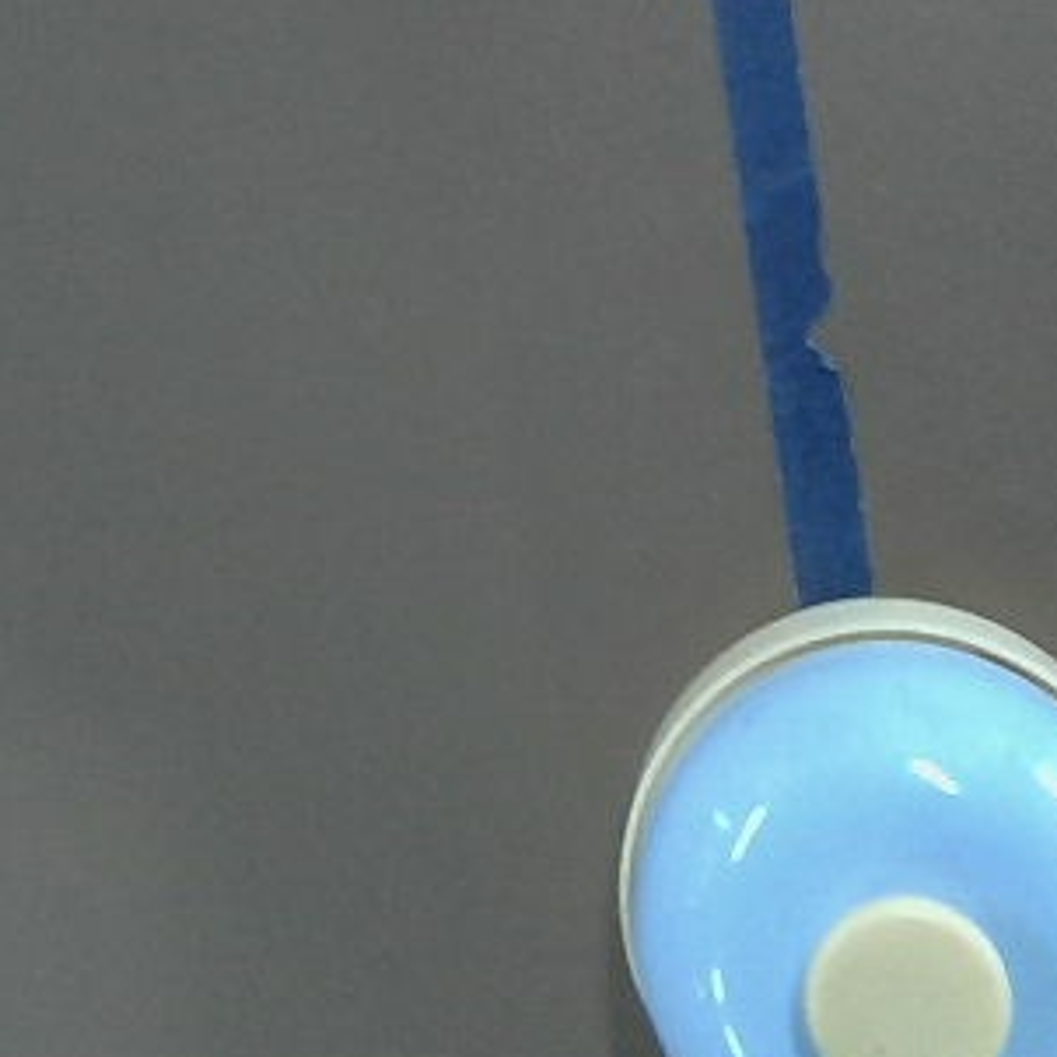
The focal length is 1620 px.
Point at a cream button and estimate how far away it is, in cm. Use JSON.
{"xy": [908, 999], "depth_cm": 16.1}
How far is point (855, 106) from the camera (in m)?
0.204
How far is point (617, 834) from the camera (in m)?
0.208
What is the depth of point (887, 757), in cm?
17.2
